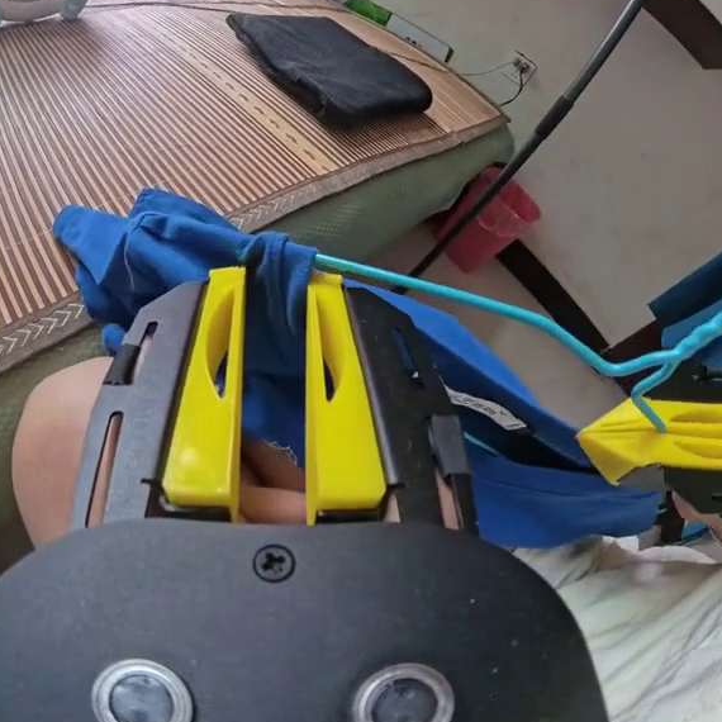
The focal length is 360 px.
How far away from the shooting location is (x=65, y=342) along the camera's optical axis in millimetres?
274

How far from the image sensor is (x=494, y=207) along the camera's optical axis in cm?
137.9

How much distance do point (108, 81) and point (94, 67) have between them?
2.79 inches

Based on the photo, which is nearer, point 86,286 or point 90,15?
point 86,286

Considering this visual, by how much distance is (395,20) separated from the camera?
1286mm

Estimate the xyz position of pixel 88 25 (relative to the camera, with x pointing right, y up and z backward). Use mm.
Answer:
(-594, 758, -403)

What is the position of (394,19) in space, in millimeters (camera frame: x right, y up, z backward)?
(280, 1677, -1284)

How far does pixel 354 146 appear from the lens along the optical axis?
1.917 feet

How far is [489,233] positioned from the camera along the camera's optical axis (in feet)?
4.873

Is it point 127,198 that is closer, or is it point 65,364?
point 65,364

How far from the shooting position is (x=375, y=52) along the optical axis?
0.722 metres

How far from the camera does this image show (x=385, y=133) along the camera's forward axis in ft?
2.163

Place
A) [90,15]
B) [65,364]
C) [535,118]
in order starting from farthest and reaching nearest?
[535,118]
[90,15]
[65,364]

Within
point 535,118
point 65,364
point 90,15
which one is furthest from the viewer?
point 535,118

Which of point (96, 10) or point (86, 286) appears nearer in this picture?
point (86, 286)

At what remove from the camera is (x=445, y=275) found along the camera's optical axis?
160.8 cm

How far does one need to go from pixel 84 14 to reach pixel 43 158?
2.138 ft

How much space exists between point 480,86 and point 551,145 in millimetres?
435

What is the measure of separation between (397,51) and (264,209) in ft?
3.657

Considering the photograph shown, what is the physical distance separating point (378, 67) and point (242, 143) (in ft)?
1.639

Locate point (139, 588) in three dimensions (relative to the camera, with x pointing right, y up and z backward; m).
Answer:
(-0.032, -0.038, -0.044)

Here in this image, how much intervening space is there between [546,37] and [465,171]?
41.09 inches

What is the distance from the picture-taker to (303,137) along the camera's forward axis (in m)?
0.535
